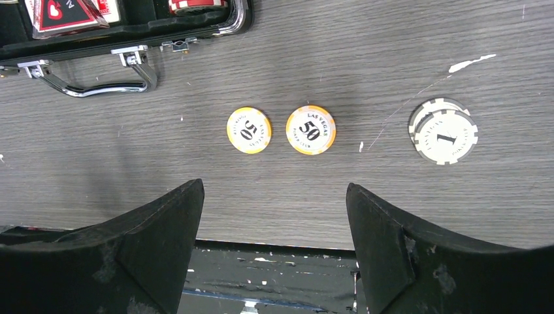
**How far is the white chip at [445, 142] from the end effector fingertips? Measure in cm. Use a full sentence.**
The distance separating the white chip at [445, 142] from the fingertips is 13.3 cm.

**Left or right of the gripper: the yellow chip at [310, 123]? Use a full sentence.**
To center on the yellow chip at [310, 123], the arm must translate right.

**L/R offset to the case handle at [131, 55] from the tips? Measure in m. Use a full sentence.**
Measured left/right from the fingertips, the case handle at [131, 55] sits 0.110 m to the left.

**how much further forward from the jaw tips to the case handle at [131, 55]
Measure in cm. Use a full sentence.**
Only counting the approach direction, the case handle at [131, 55] is forward of the fingertip plane by 11.4 cm.

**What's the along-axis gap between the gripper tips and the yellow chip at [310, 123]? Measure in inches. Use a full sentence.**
The forward offset of the yellow chip at [310, 123] from the gripper's fingertips along the tool axis is 3.2 in.

